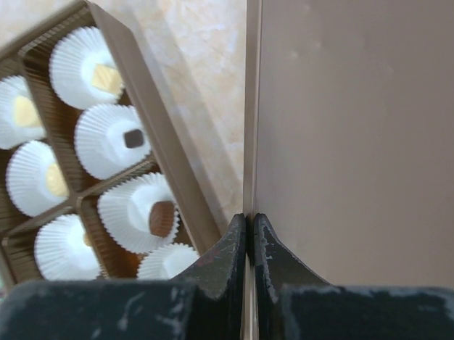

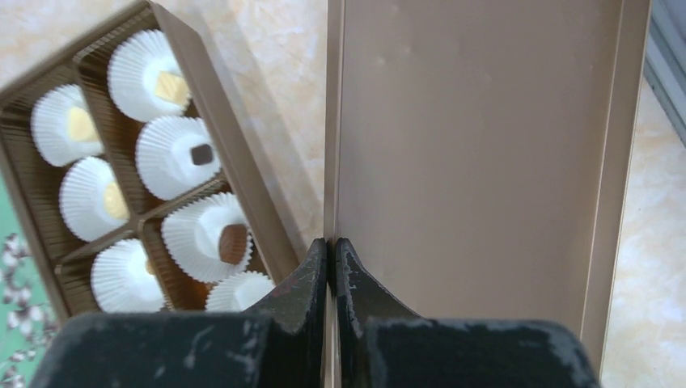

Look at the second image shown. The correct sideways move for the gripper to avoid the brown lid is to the right.
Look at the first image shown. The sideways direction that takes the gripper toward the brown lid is left.
